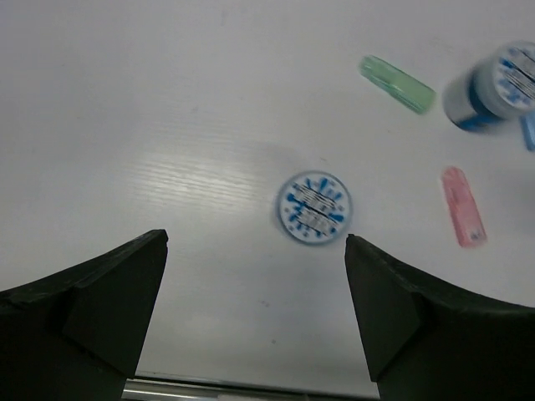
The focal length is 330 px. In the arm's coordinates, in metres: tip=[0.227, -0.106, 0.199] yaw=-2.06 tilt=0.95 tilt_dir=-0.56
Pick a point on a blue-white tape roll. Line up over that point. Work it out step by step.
Blue-white tape roll: pixel (314, 206)
Spot straight below the gripper: (245, 232)
Gap right in the image ≈ 0.056 m
Gap up in the image ≈ 0.023 m
Image right, in the arm's axes = (cos(yaw), sin(yaw)) = (cos(-2.06), sin(-2.06)) = (-0.470, -0.883)
Image up, in the arm's axes = (-sin(yaw), cos(yaw)) = (0.883, -0.470)
Move = gap right × image right + gap up × image up = 0.056 × (-0.470, -0.883) + 0.023 × (0.883, -0.470) = (-0.006, -0.060) m
Target = tip + move = (0.227, -0.106) + (-0.006, -0.060) = (0.221, -0.166) m
Distance to move = √((-0.006)² + (-0.060)²) = 0.060 m
Lined up before the move (within 0.02 m)? 0.060 ≥ 0.02, so no
